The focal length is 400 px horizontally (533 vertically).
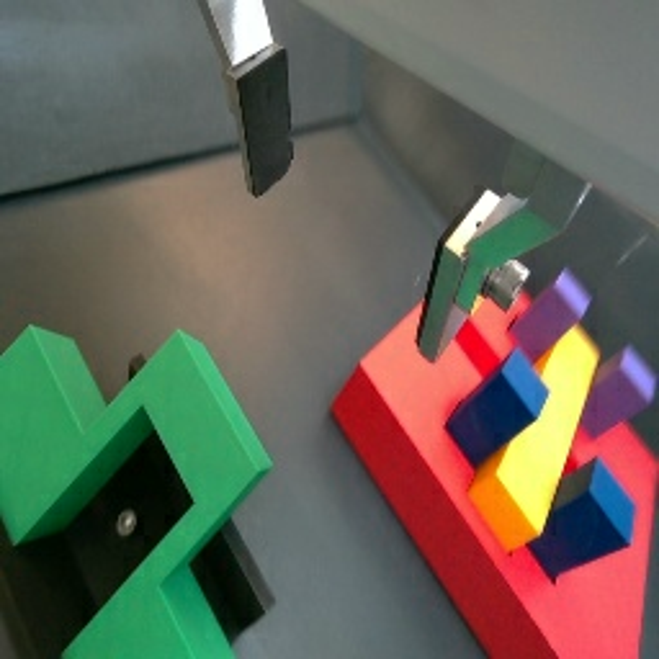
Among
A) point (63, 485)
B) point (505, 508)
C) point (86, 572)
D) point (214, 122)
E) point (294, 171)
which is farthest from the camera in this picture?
point (294, 171)

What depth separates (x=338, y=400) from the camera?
1.000 ft

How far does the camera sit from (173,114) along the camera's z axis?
1.162 ft

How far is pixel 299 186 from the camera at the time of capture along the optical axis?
1.410 ft

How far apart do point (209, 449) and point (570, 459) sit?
0.310m

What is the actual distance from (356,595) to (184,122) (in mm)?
325

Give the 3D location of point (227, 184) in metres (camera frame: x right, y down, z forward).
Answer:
(-0.090, -0.104, 0.384)

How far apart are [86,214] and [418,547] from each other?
12.24 inches

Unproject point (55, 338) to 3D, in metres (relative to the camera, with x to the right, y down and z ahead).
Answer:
(-0.136, 0.004, 0.203)

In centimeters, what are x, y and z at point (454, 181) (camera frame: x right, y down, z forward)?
(16.7, -14.0, 50.5)

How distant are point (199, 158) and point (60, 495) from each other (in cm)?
27.3

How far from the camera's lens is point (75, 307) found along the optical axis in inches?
10.50

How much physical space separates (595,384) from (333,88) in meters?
0.381

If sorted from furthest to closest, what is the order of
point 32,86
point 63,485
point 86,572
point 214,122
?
1. point 214,122
2. point 32,86
3. point 86,572
4. point 63,485

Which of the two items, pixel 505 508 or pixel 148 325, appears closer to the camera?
pixel 505 508

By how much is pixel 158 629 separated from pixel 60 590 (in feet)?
0.187

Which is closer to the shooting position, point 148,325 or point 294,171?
point 148,325

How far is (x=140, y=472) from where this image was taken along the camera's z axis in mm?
232

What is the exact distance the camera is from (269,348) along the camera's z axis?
0.319 m

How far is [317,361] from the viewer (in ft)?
1.097

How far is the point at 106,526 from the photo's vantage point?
0.213 meters

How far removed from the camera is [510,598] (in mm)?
251

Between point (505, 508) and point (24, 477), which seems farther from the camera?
point (505, 508)
